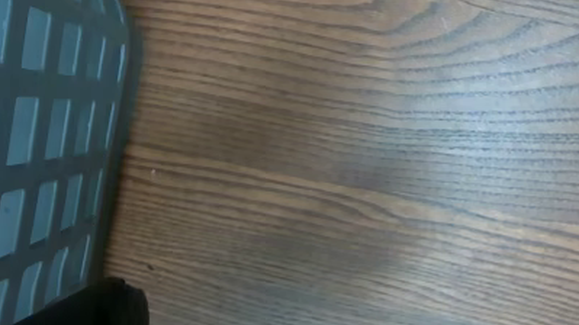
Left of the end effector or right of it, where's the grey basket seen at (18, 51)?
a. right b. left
b. left
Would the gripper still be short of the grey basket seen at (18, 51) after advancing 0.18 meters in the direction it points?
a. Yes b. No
b. No
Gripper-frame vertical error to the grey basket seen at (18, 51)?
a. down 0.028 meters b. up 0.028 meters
b. up 0.028 meters
